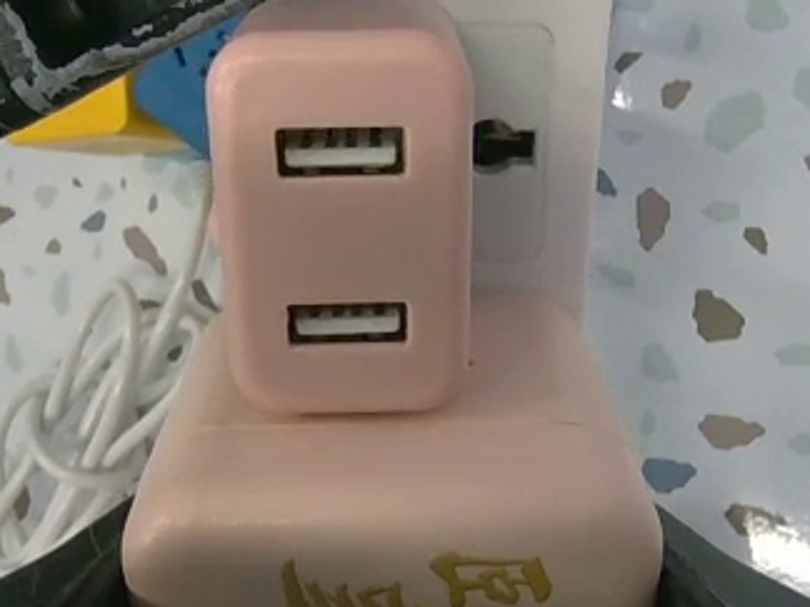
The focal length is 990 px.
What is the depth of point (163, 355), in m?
0.426
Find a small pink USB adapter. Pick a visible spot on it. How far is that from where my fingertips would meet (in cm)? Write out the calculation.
Where the fingertips would meet: at (395, 500), depth ≈ 14.9 cm
Small pink USB adapter: at (338, 93), depth ≈ 9.9 cm
Forward = object depth - fingertip depth = 9.9 - 14.9 = -5.0 cm
Right of the fingertips ≈ -0.5 cm
Down from the fingertips ≈ -4.7 cm
Distance = √(forward² + right² + down²) = √((-5.0)² + (-0.5)² + (-4.7)²) = 6.9 cm
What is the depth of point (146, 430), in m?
0.414
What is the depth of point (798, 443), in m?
0.321
